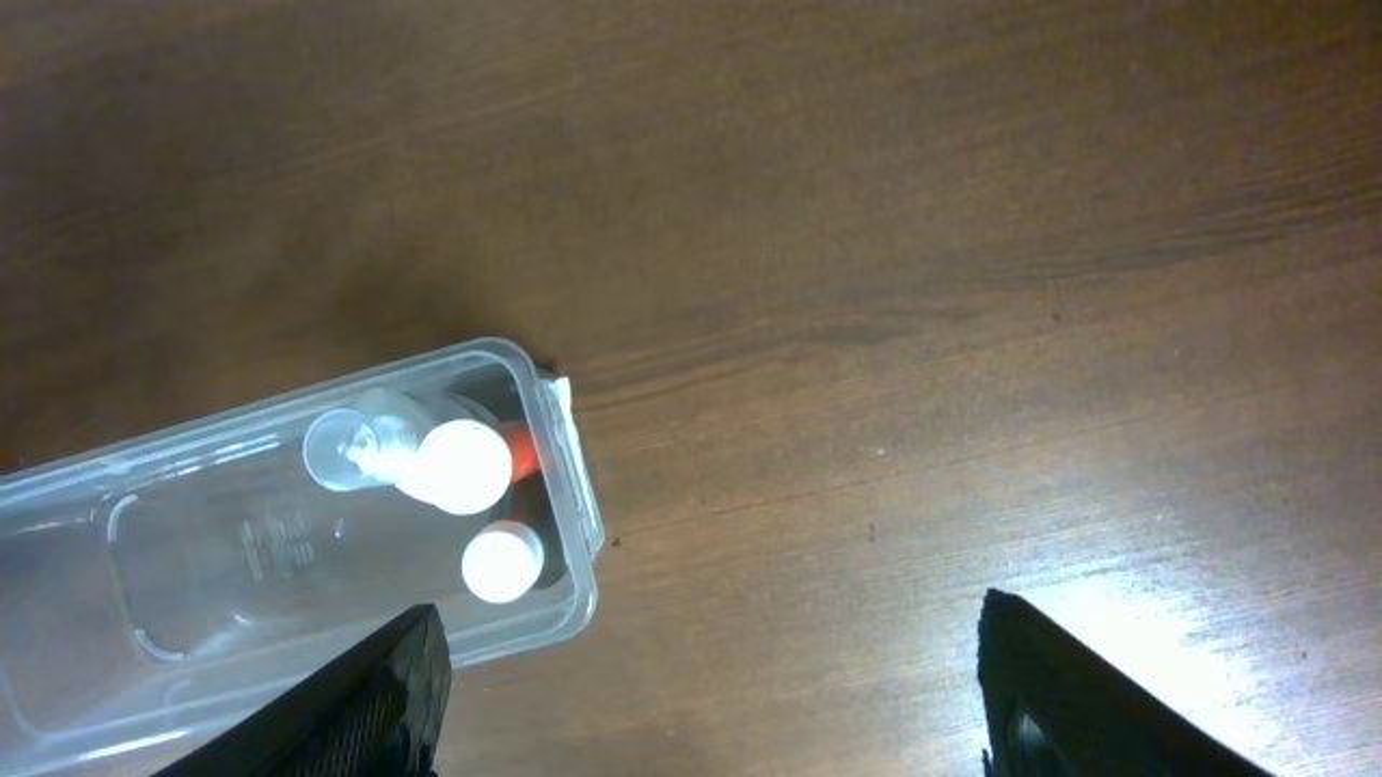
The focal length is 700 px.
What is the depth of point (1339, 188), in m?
0.369
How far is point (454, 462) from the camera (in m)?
0.255
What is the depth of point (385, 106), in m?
0.402
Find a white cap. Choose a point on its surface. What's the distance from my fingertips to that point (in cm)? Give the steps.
Where the fingertips would meet: at (683, 643), depth ~ 9.5 cm
White cap: at (502, 560), depth ~ 28.1 cm
Ahead = object depth - fingertip depth = 28.1 - 9.5 = 18.6 cm
Right of the fingertips ~ -7.3 cm
Down from the fingertips ~ 3.5 cm
Straight-line distance = sqrt(ahead**2 + right**2 + down**2) = sqrt(18.6**2 + (-7.3)**2 + 3.5**2) = 20.3 cm
